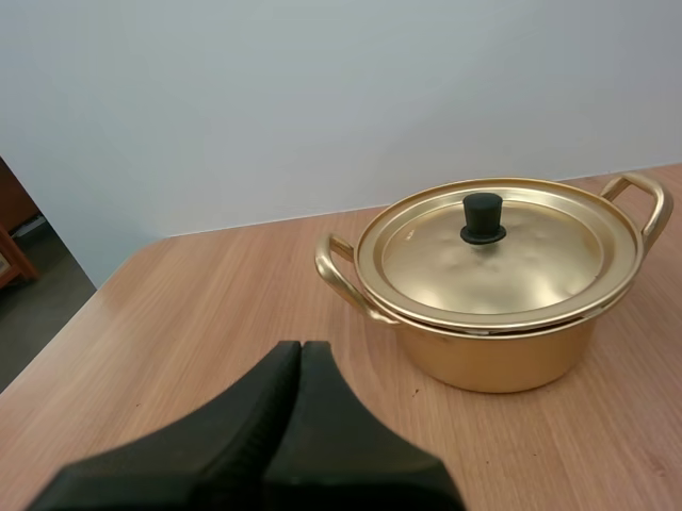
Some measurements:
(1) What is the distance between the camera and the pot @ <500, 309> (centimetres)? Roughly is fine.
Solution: approximately 22 cm
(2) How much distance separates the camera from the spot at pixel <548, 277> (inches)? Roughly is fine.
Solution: approximately 9 in
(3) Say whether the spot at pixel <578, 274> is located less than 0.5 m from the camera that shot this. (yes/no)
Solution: yes
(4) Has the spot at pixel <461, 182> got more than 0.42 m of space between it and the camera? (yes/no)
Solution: no
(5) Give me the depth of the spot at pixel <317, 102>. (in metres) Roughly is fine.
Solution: approximately 0.43 m
